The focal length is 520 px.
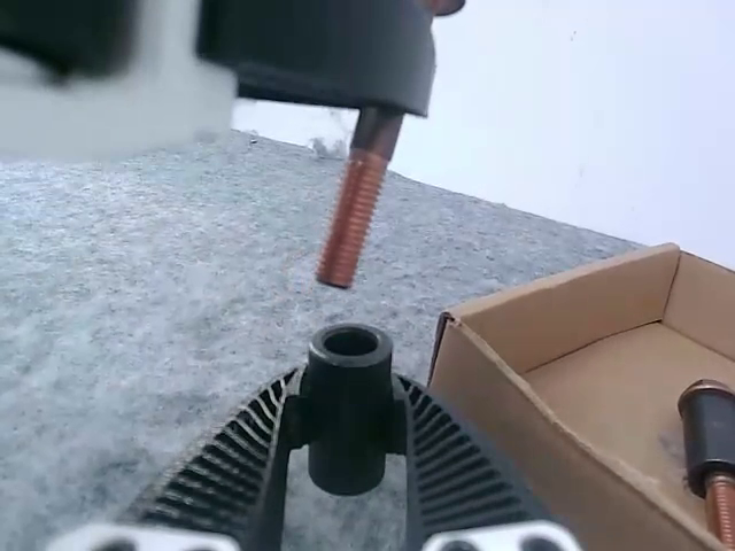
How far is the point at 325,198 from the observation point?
386 mm

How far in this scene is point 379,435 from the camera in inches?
4.65

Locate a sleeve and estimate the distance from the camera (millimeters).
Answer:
[347, 357], 112 millimeters

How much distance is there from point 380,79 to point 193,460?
6.9cm

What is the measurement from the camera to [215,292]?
24.9 centimetres

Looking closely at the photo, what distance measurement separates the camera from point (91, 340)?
205 mm

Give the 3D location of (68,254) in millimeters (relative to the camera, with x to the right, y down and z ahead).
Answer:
(-161, -11, 268)

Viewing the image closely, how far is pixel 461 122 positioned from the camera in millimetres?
415

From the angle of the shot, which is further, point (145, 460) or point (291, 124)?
point (291, 124)

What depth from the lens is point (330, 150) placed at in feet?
1.612

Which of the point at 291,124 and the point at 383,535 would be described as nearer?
the point at 383,535

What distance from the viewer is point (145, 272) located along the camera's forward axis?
0.848 ft

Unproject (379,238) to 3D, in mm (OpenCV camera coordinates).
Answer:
(0, -24, 329)

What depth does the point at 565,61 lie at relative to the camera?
0.358 metres

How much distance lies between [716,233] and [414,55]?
0.340 m

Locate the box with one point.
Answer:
(540, 332)

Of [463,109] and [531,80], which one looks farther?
[463,109]

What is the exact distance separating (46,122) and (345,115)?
1.480ft
